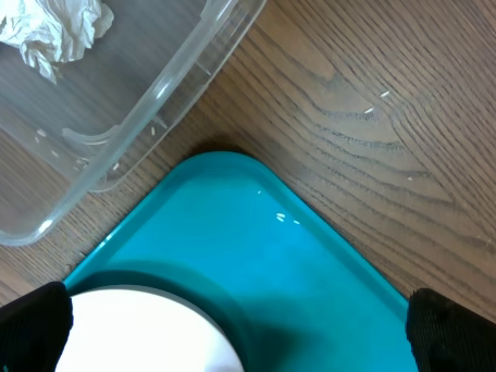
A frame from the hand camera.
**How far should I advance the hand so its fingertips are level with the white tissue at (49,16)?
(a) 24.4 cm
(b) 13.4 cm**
(b) 13.4 cm

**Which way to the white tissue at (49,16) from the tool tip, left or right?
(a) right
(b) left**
(b) left

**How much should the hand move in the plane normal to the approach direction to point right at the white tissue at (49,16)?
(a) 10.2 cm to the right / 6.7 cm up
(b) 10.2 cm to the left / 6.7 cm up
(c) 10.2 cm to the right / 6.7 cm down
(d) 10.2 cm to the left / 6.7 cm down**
(b) 10.2 cm to the left / 6.7 cm up

